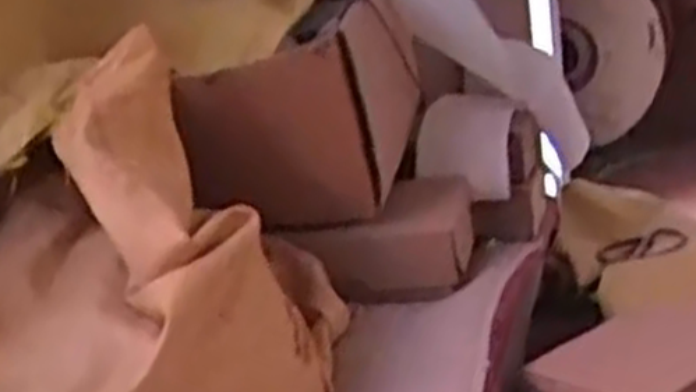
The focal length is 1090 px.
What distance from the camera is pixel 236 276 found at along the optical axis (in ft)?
2.294

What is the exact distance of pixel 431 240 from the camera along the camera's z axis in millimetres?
858

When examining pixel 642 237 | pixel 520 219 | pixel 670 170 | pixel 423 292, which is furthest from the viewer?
pixel 670 170

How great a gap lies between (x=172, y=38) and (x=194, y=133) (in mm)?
156

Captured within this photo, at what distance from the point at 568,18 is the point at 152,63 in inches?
58.45

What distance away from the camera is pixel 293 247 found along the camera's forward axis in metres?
0.846

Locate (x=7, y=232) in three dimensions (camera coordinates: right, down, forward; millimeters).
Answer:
(-236, 25, 753)

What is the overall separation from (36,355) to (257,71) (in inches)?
10.36

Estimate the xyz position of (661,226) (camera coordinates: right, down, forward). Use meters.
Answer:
(0.324, 0.032, 1.137)

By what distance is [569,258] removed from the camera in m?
1.100

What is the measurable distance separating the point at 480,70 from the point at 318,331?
367mm

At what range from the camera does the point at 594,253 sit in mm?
1111

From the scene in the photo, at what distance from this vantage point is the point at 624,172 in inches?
96.01

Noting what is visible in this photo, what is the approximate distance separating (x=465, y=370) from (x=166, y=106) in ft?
0.908

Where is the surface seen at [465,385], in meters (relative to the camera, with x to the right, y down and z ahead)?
(0.080, 0.130, 0.743)

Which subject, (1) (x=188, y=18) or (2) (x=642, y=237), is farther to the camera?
(2) (x=642, y=237)

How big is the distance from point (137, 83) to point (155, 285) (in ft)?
0.499

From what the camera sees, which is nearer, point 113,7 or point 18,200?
point 18,200

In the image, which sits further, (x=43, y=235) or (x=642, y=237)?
(x=642, y=237)

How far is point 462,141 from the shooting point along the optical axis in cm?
98.8

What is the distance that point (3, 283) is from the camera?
0.722 m

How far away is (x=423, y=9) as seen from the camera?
1.001 metres

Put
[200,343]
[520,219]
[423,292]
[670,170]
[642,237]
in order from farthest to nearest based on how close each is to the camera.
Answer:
[670,170]
[642,237]
[520,219]
[423,292]
[200,343]
